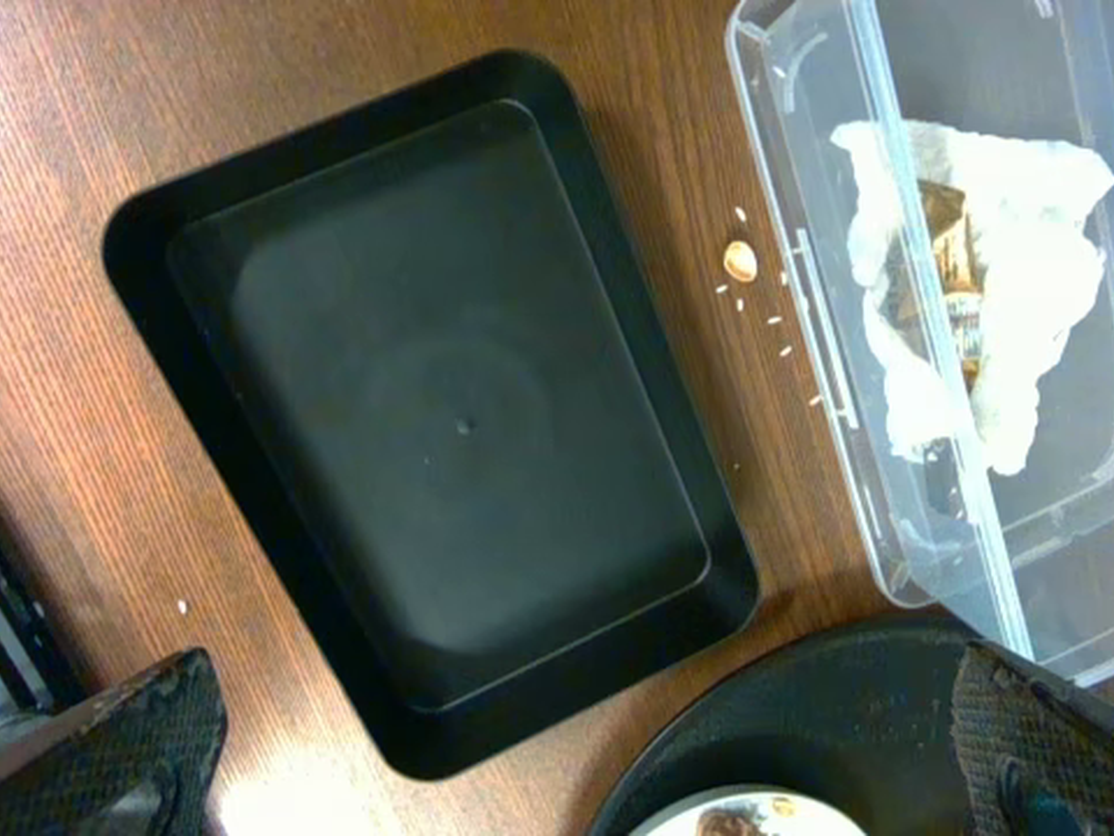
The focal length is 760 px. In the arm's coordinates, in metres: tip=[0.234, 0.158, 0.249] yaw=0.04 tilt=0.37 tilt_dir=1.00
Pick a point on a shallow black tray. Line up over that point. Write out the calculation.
Shallow black tray: at (377, 279)
Where the gripper would land: (470, 404)
Offset right in the image ~ -0.039 m
Offset up in the image ~ 0.056 m
Image right, in the arm's axes = (cos(yaw), sin(yaw)) = (cos(0.04), sin(0.04)) = (0.999, 0.040)
Image up, in the arm's axes = (-sin(yaw), cos(yaw)) = (-0.040, 0.999)
Move = offset right * image right + offset up * image up = -0.039 * (0.999, 0.040) + 0.056 * (-0.040, 0.999) = (-0.041, 0.054) m
New position = tip + move = (0.234, 0.158) + (-0.041, 0.054) = (0.193, 0.212) m
Length of the move = sqrt((-0.041)**2 + 0.054**2) = 0.068 m
Lined up before moving (within 0.02 m)? 0.068 >= 0.02, so no
